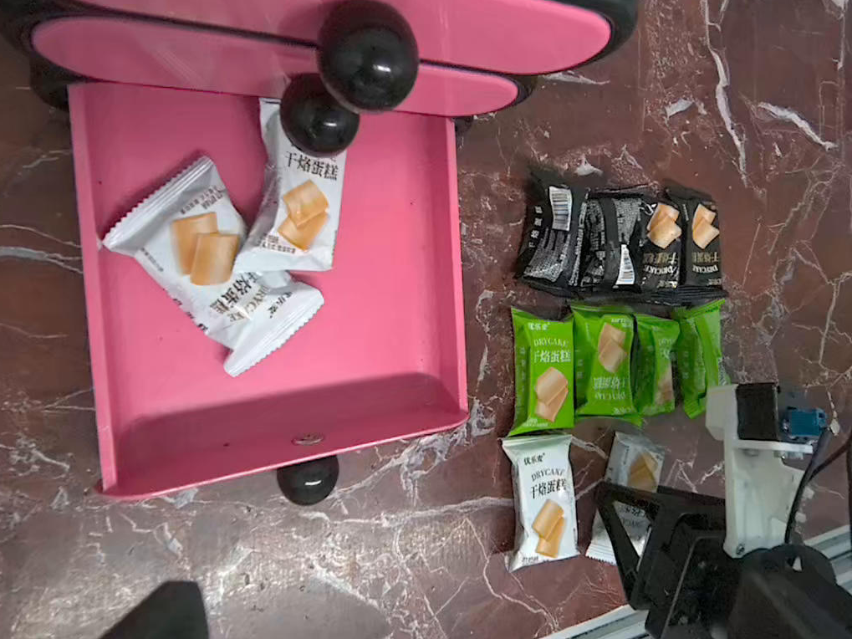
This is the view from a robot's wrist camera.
Q: What's the grasp width for the round black knob at (367, 39)? Answer in a sentence.
A: That'd be about 2.9 cm.
Q: Is the green cookie packet at (601, 345) nearer the camera than the round black knob at (367, 39), or is it the reverse? Tell me briefly.
A: the round black knob
Q: Find the real distance, not the image one, between the green cookie packet at (601, 345) and the round black knob at (367, 39). Tell me briefly.
A: 28.0 cm or so.
